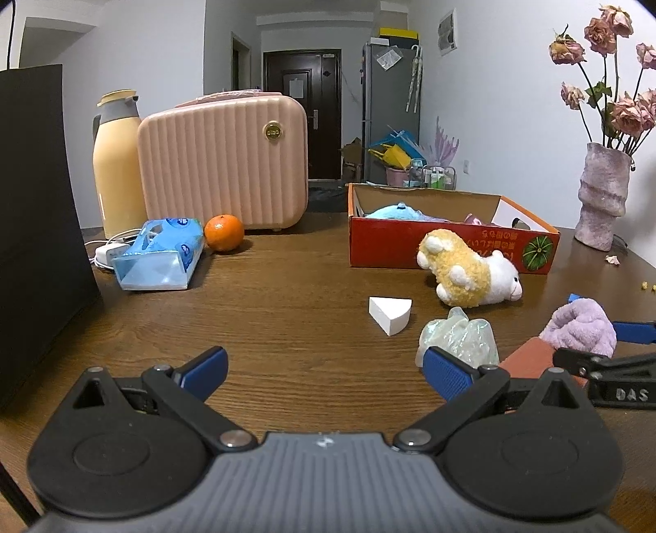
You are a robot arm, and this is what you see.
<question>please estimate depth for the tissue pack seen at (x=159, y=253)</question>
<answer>Around 33.2 centimetres.</answer>
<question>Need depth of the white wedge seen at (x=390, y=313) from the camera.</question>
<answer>The depth is 28.4 centimetres.</answer>
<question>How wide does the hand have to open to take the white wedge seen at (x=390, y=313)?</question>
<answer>My estimate is 3.9 centimetres.</answer>
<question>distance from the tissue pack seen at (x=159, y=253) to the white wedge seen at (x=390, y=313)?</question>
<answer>Approximately 27.3 centimetres.</answer>
